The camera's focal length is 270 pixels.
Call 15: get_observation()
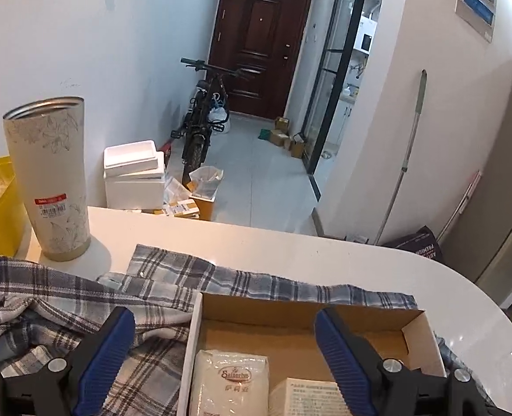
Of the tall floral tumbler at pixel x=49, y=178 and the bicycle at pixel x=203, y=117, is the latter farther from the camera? Yes
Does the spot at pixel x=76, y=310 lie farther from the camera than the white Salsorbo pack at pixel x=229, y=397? Yes
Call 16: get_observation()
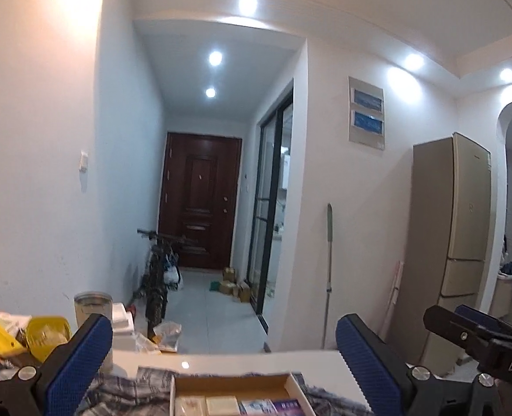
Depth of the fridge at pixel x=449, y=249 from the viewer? 1.43 meters
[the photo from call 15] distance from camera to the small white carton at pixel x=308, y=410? 0.13 meters
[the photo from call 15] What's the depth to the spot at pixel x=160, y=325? 0.20 meters
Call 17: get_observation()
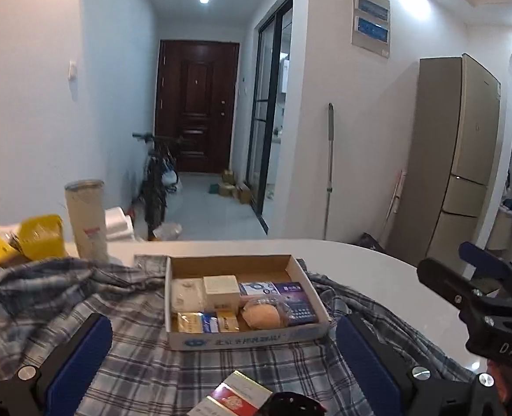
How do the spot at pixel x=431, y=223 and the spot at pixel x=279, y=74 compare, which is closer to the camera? The spot at pixel x=431, y=223
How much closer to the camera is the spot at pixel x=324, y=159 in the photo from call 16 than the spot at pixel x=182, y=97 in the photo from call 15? 0.80 meters
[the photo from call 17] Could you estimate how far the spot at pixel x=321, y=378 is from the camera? 0.30 meters
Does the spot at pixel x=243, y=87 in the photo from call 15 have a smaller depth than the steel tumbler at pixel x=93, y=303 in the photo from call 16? No
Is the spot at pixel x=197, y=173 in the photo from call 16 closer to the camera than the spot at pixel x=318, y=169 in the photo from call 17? No
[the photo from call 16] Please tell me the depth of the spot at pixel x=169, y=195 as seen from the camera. 4.09 meters
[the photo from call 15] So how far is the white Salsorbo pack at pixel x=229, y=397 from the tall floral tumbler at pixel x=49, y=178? 0.23 meters
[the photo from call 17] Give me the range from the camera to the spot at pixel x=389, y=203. 1.93 meters
